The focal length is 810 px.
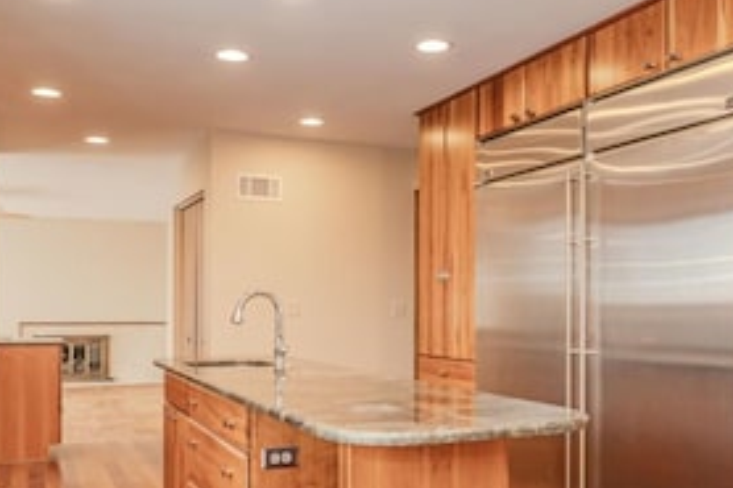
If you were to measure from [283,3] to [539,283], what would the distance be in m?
1.80

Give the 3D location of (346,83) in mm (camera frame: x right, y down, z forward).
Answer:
(-109, -920, 4797)

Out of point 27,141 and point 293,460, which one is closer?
point 293,460

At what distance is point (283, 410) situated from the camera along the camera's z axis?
222 cm

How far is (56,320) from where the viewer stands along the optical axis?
11641 mm

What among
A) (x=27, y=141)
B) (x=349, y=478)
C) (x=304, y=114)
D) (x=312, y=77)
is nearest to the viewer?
(x=349, y=478)

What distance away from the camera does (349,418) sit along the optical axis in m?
2.08

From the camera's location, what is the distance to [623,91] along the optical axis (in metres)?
3.60

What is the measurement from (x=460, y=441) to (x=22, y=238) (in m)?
10.8

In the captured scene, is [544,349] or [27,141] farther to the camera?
[27,141]

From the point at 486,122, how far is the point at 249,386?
244 centimetres

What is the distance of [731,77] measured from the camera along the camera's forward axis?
3.04 m

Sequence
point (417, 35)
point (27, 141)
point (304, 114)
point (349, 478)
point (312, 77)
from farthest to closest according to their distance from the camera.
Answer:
point (27, 141) → point (304, 114) → point (312, 77) → point (417, 35) → point (349, 478)

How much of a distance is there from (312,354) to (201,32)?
299 cm

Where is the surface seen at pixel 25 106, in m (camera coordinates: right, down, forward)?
(-2.23, -0.88, 5.46)

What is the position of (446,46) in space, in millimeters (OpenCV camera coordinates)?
(407, -976, 4133)

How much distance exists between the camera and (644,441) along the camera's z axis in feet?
10.9

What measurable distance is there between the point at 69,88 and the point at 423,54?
2.17 meters

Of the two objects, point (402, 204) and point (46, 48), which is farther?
point (402, 204)

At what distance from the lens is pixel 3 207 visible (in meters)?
10.8

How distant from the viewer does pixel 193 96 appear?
5083mm

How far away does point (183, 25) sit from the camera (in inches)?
151

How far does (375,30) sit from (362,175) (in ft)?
8.63
